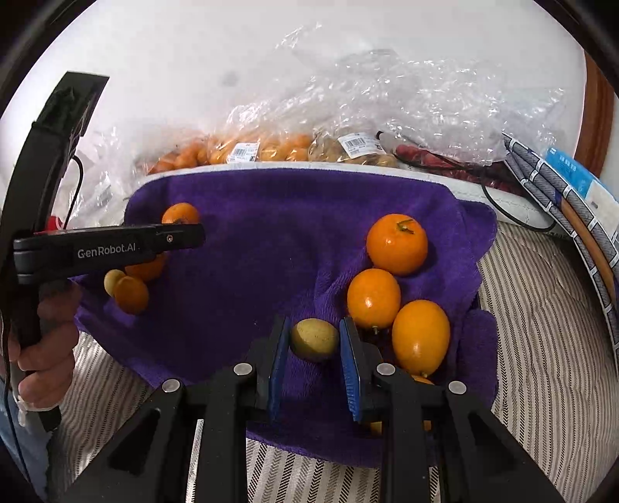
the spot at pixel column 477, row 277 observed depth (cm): 11.8
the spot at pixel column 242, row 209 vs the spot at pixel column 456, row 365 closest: spot at pixel column 456, row 365
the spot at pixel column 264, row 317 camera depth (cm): 15.0
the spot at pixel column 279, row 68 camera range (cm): 28.0
